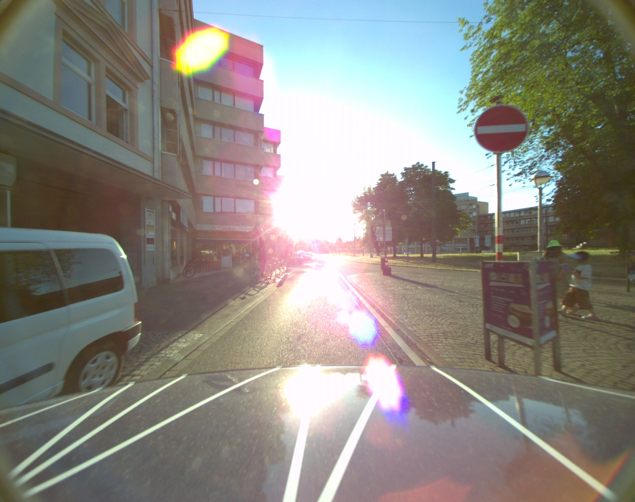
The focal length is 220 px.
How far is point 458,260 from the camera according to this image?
2422 centimetres

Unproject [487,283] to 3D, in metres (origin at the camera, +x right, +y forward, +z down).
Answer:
(2.07, 2.73, 0.37)

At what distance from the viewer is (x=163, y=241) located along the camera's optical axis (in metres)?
9.61

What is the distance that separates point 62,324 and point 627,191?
25.5 meters

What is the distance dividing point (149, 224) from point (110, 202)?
159cm

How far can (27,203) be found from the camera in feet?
28.2

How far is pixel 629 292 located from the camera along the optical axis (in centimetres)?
776

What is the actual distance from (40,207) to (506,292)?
47.1 feet

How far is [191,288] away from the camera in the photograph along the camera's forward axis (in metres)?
9.66

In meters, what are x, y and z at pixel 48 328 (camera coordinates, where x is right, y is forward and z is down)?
(-2.41, 1.99, 0.67)

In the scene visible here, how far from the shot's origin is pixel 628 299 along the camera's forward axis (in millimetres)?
6432

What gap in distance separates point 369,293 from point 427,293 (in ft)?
6.72

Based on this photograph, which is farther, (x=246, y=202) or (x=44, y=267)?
(x=246, y=202)

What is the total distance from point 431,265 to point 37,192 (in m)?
26.7

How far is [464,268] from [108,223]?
23835 millimetres

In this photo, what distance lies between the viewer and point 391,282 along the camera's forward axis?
10753 millimetres

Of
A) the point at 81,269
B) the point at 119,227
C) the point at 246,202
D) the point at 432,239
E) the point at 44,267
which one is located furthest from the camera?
the point at 432,239

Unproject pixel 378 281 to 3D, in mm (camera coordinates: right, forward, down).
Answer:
(2996, 11229, 1416)

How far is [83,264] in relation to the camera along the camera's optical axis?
2.34 metres

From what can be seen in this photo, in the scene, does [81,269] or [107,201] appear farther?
[107,201]

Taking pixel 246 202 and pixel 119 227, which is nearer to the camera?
pixel 119 227

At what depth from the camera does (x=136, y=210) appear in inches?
322

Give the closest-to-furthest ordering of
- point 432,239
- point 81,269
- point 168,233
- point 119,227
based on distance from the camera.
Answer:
1. point 81,269
2. point 119,227
3. point 168,233
4. point 432,239
